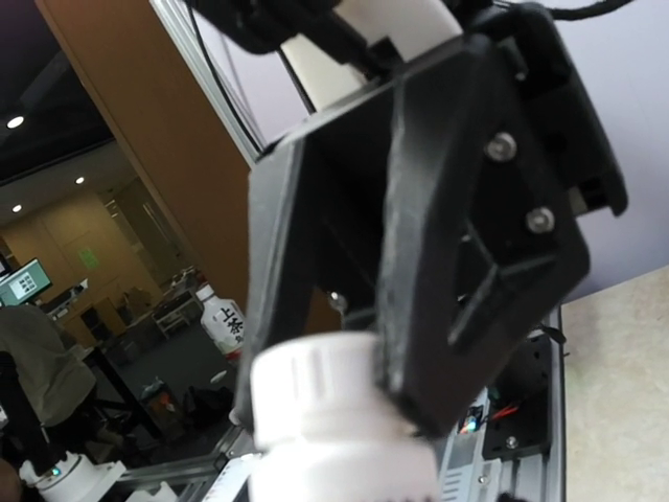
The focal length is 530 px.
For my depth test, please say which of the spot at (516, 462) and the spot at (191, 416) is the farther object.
The spot at (191, 416)
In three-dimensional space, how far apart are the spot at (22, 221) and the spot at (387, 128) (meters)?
Roughly 5.00 m
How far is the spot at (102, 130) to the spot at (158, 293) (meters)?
Roughly 1.65 m
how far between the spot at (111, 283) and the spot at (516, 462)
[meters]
Roughly 4.62 m
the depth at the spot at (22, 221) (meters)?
Roughly 4.32 m
